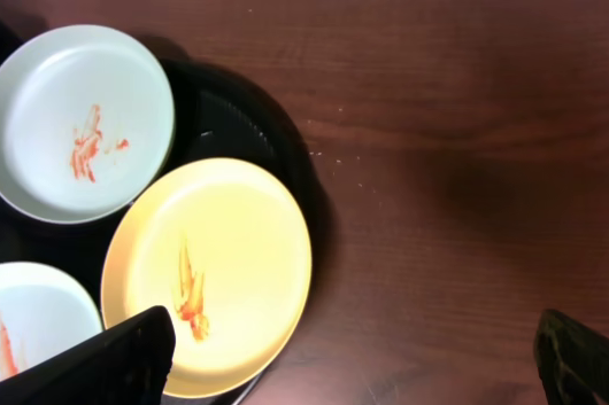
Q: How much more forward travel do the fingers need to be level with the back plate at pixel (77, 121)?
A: 10.9 inches
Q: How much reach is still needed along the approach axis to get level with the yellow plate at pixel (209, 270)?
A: 7.3 inches
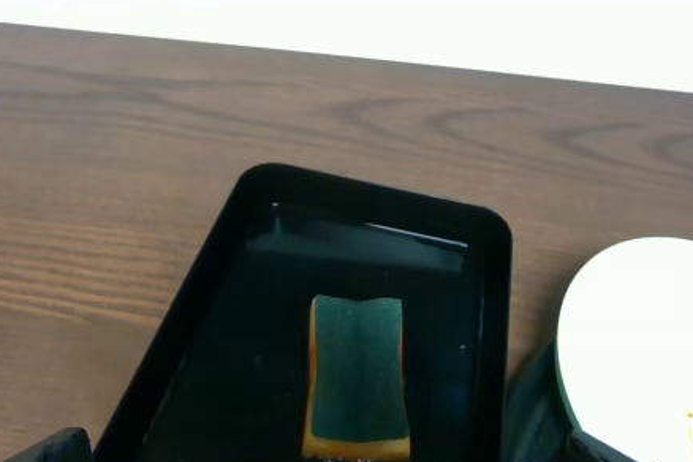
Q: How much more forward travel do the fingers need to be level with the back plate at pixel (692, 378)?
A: 6.8 inches
